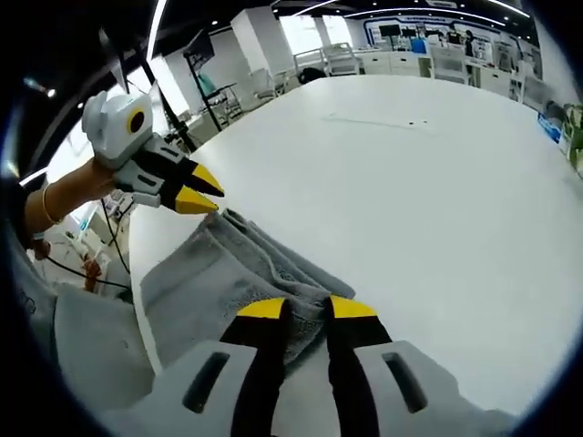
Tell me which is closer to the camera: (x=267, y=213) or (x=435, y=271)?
(x=435, y=271)

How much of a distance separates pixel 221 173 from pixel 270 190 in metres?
0.181

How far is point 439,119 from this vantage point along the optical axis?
30.1 cm

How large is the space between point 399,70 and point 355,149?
250.4 cm

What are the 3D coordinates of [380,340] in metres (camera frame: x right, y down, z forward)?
(0.032, 0.052, 0.062)

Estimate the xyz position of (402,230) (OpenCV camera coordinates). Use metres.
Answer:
(0.103, 0.018, 0.180)

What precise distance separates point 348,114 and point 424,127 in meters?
0.192

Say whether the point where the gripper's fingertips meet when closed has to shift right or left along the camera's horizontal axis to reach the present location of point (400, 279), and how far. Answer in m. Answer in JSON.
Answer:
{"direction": "right", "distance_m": 0.076}

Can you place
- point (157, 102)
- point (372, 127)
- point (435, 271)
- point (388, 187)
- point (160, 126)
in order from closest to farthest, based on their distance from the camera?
point (435, 271) < point (388, 187) < point (372, 127) < point (157, 102) < point (160, 126)

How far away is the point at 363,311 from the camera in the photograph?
0.286 feet

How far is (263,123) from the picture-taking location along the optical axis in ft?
1.858

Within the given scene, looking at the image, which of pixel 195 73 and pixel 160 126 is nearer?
pixel 160 126

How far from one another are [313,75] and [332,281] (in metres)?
2.766

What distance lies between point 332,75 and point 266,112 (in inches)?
93.09

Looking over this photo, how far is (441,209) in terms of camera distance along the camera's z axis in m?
0.177

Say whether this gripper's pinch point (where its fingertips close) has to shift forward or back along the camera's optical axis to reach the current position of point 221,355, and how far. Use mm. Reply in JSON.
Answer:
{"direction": "back", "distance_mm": 75}

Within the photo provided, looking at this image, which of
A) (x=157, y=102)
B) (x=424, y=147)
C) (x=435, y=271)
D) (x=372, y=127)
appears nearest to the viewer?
(x=435, y=271)

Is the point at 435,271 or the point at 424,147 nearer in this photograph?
the point at 435,271

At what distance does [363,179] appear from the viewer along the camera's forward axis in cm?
24.8

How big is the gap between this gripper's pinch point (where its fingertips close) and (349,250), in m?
0.071

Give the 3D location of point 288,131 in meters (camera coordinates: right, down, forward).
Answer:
(-0.032, -0.200, 0.443)

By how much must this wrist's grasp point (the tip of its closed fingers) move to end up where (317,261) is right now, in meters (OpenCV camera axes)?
(0.005, -0.007, 0.062)

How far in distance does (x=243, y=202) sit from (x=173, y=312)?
0.196m

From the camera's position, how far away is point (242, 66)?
371.0 cm

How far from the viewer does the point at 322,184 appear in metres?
0.266

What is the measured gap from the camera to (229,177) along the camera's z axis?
375 mm

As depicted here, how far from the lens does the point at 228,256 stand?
0.185 m
